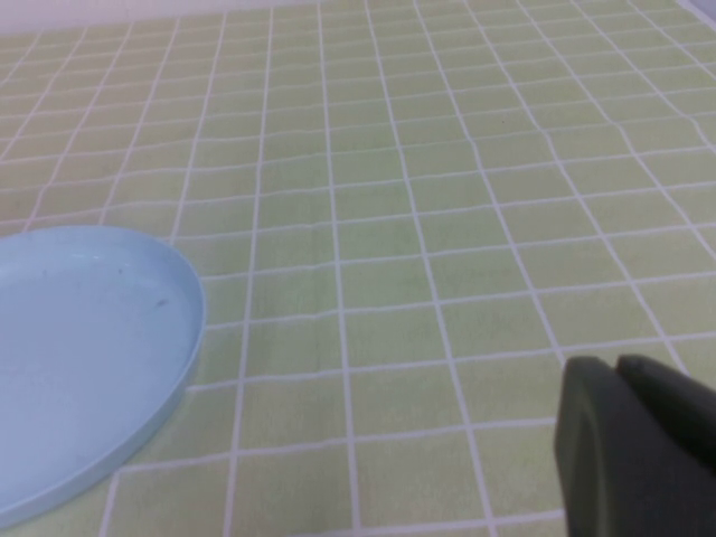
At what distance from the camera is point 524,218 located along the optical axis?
0.405 meters

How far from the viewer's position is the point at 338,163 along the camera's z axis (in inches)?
18.52

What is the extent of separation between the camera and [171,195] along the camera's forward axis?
0.456 meters

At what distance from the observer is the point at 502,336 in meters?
0.333

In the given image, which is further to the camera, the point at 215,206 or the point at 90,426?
the point at 215,206

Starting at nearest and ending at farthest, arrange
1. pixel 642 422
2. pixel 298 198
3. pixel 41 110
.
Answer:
pixel 642 422 → pixel 298 198 → pixel 41 110

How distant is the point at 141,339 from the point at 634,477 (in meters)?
0.305

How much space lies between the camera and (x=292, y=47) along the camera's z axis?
64.0cm

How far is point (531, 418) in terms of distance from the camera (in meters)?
0.294

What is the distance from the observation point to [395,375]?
1.048ft

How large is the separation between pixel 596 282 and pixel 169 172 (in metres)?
0.296

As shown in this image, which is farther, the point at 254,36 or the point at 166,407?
the point at 254,36

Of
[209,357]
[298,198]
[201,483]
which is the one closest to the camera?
[201,483]

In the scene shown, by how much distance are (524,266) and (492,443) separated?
0.391 feet

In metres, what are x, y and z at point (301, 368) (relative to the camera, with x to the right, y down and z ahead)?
(-0.026, 0.041, 0.327)

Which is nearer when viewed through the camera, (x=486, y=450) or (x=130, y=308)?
(x=486, y=450)

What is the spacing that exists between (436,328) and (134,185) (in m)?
0.249

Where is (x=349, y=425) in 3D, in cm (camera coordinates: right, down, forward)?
(-0.3, 6.3, 29.9)

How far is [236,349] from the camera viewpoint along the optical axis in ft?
1.117

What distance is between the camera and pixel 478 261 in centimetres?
37.8

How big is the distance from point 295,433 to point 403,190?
197mm

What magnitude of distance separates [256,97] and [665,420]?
516mm

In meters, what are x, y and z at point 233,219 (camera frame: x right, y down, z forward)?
(-0.077, -0.040, 0.428)
